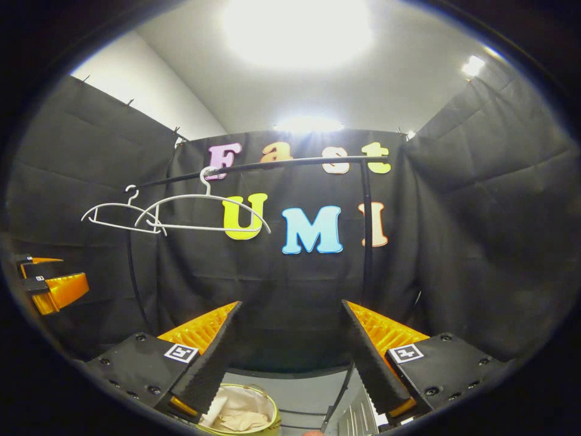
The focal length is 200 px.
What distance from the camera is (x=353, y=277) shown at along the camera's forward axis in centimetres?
103.1

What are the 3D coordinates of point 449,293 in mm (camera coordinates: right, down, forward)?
(772, 408, 629)

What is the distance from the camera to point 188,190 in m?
1.219

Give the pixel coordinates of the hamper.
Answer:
(261, 394)

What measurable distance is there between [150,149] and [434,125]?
192.0 cm

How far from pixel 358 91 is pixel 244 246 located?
2.582 metres

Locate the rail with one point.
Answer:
[267,165]

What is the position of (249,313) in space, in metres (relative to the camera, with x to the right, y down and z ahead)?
(-0.248, 0.650, 1.014)

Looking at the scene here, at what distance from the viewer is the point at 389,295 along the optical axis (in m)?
0.988

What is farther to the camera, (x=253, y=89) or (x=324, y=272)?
(x=253, y=89)

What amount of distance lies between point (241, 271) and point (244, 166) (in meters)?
0.810

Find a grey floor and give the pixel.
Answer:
(310, 396)

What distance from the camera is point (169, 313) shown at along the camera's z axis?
0.984m

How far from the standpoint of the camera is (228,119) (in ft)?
9.299

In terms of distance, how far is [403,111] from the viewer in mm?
2134

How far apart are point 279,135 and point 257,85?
1.563 metres

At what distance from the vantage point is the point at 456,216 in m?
0.704

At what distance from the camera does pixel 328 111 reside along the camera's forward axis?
2.489 metres

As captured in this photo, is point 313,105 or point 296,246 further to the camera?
point 313,105

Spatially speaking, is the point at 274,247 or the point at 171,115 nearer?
the point at 274,247

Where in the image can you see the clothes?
[238, 416]
